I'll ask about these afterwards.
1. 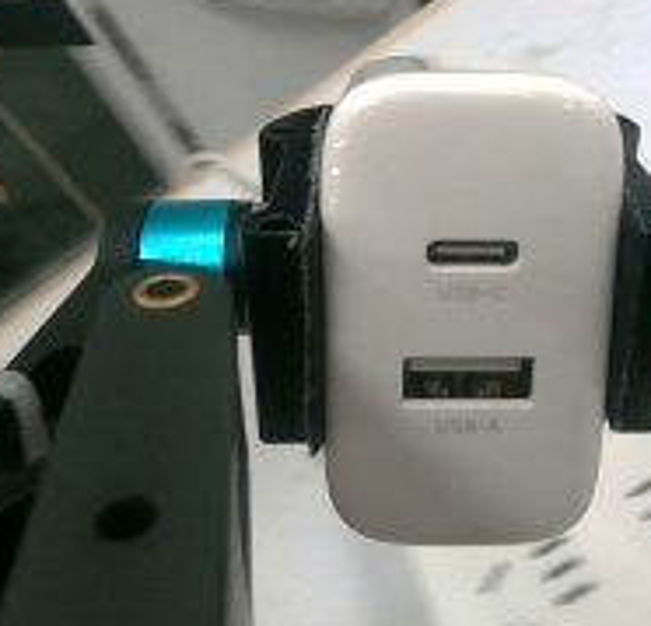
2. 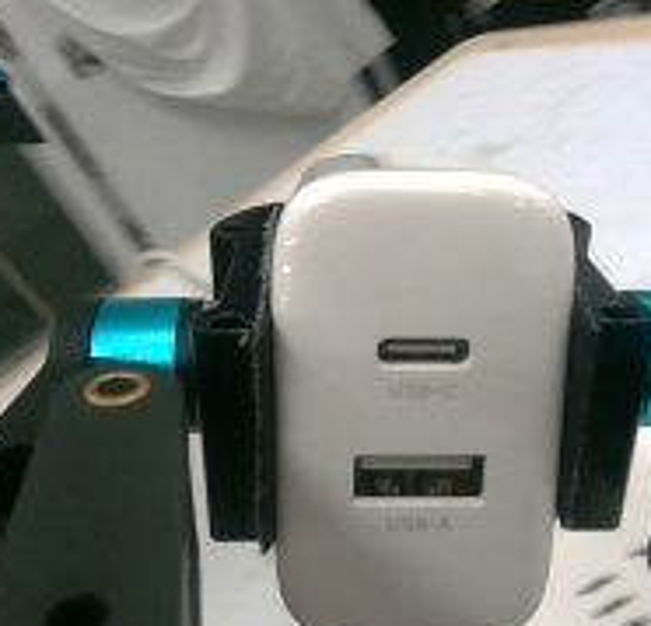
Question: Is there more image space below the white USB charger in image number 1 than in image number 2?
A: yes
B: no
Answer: A

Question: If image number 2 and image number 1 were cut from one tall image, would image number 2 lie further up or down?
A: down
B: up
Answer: B

